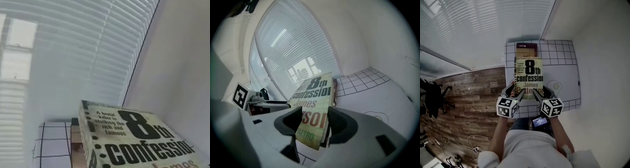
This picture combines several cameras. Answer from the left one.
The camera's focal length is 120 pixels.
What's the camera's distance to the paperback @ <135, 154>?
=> 9.9 cm
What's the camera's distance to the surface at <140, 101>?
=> 51.8 cm
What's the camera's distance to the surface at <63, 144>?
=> 29.6 cm
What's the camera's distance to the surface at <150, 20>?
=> 45.7 cm
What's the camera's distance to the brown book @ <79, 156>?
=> 23.0 cm
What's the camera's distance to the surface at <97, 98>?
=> 48.2 cm
